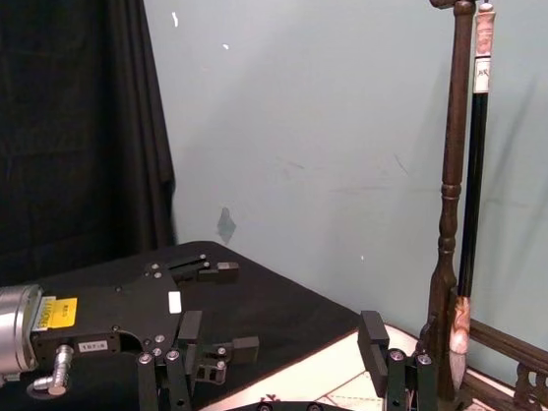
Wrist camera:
Guess how far the point at (310, 48) is from the lens.
Answer:
Approximately 0.508 m.
Guess how far the point at (123, 251) is from the lens.
Answer:
Approximately 0.945 m.
Guess how far the point at (400, 187) is from the lens.
Answer:
Approximately 0.442 m.
